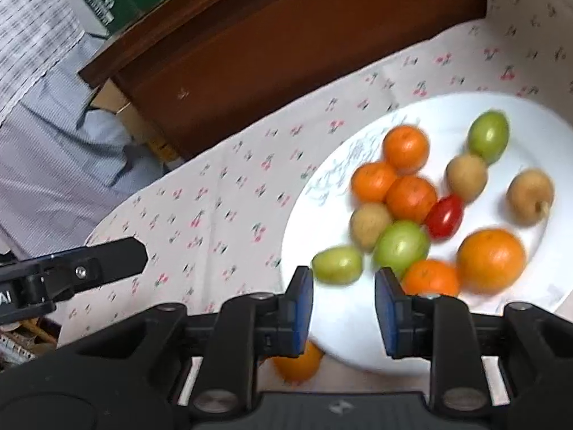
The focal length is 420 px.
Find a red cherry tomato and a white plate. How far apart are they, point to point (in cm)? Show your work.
Red cherry tomato: pixel (444, 219), depth ≈ 23.4 cm
White plate: pixel (542, 140), depth ≈ 24.3 cm
Offset in the image plane ≈ 8.2 cm
Depth offset = 24.3 - 23.4 = 0.9 cm
Total distance = √(offset in the image plane² + depth offset²) = √(8.2² + 0.9²) = 8.2 cm
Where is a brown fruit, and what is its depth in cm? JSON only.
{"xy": [529, 196], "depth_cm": 20.7}
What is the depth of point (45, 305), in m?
0.134
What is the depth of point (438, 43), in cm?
37.5
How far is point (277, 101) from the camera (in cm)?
45.7
